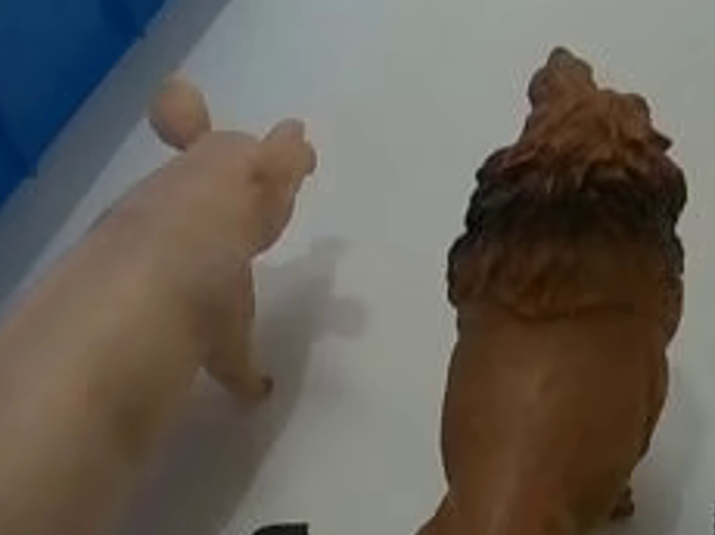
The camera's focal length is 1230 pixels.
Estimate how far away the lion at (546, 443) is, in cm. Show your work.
Actual size: about 2.8 cm
Opposite edges: (442, 429), (642, 457)
Size in pixels = sqrt((642 - 442)^2 + (457 - 429)^2) = 202 px
Distance from the camera = focal length * actual size / size in pixels = 1230 * 2.8 / 202 = 17.0 cm
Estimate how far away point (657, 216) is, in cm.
16.7
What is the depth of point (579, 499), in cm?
15.4
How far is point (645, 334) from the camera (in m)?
0.166
